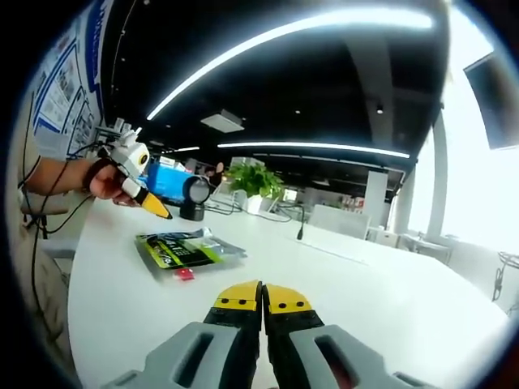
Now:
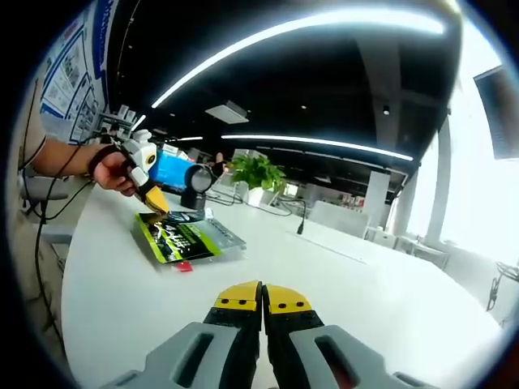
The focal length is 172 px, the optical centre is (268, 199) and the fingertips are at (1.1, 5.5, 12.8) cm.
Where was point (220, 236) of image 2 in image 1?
[219, 244]
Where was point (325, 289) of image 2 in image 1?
[324, 293]
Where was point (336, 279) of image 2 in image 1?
[336, 282]
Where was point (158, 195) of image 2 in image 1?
[155, 203]
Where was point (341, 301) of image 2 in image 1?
[341, 303]
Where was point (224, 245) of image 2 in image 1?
[224, 253]
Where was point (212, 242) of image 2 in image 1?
[212, 251]
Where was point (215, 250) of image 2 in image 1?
[215, 257]
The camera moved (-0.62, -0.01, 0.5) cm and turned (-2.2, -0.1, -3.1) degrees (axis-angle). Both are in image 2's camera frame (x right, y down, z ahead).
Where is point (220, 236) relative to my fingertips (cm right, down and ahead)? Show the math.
Match in image 1: (219, 244)
Lens distortion: small
With the camera's turn undone = (219, 244) rotated by (2.2, 0.1, 3.1) degrees = (218, 234)
Disparity in x = 218 - 220 = -2 px, too small to triangulate
Depth ≈ 26.8 cm
Right of the camera ≈ -7.9 cm
Down from the camera ≈ 6.0 cm
From the fingertips = (right, down, depth) - fingertips = (-7.9, 6.0, 26.8) - (1.1, 5.5, 12.8) = (-9.0, 0.5, 14.0) cm
Between the fingers? no
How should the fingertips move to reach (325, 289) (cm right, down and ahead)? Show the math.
Match in image 1: (324, 293)
Lens distortion: too large to triangulate
Depth ≈ 22.2 cm
Right of the camera ≈ 8.5 cm
Down from the camera ≈ 13.5 cm
From the fingertips = (right, down, depth) - fingertips = (8.5, 13.5, 22.2) - (1.1, 5.5, 12.8) = (7.4, 8.0, 9.4) cm
Between the fingers? no
